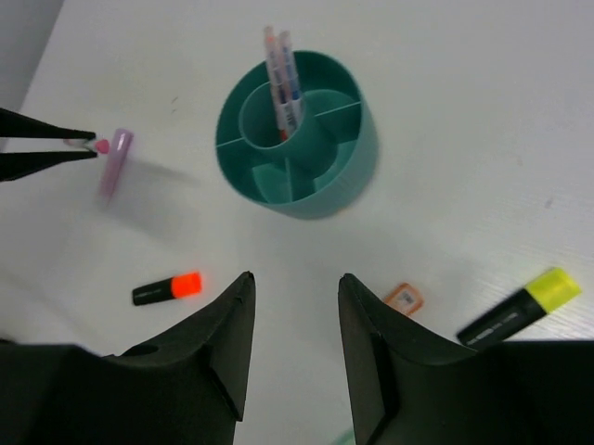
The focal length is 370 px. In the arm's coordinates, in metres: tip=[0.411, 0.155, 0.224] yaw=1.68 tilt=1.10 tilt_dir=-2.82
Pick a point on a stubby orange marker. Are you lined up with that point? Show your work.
Stubby orange marker: at (180, 286)
Spot straight below the gripper: (392, 292)
Error right in the picture: about -0.249 m
Error up in the picture: about 0.011 m
Picture right, in the arm's axes = (cos(yaw), sin(yaw)) = (cos(1.68), sin(1.68)) = (-0.109, 0.994)
Picture up, in the arm's axes = (-sin(yaw), cos(yaw)) = (-0.994, -0.109)
Move = error right * picture right + error up * picture up = -0.249 * (-0.109, 0.994) + 0.011 * (-0.994, -0.109) = (0.016, -0.249) m
Goal = tip + move = (0.411, 0.155) + (0.016, -0.249) = (0.427, -0.094) m
Distance to move = sqrt(0.016^2 + (-0.249)^2) = 0.250 m
Lined up (within 0.02 m)? 0.250 >= 0.02, so no
